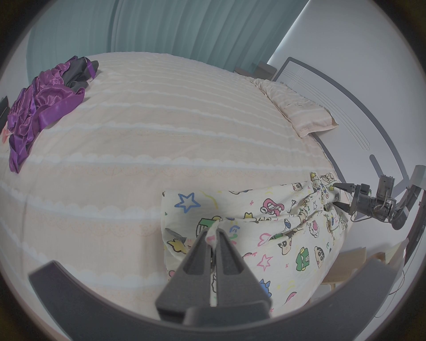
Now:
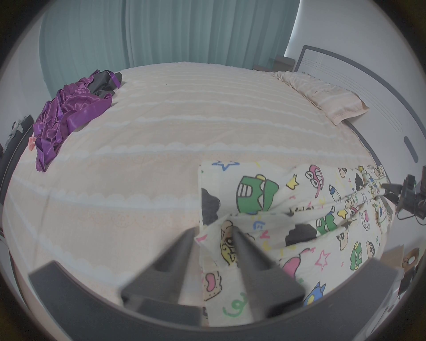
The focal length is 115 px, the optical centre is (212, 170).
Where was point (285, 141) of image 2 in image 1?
[246, 156]
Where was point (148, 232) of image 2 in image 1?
[122, 239]
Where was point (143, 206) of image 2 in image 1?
[116, 216]
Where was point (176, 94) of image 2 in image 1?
[150, 96]
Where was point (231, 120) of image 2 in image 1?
[198, 133]
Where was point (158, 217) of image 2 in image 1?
[129, 226]
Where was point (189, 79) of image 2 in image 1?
[166, 78]
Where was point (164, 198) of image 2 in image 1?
[134, 210]
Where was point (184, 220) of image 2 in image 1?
[150, 228]
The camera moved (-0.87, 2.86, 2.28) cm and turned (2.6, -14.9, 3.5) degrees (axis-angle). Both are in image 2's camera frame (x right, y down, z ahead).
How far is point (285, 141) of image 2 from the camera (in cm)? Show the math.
Match in image 1: (246, 156)
Lens distortion: too large to triangulate
Depth by eye ≈ 19.0 cm
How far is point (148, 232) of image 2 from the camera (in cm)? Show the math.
Match in image 1: (122, 239)
Lens distortion: too large to triangulate
Depth by eye ≈ 8.9 cm
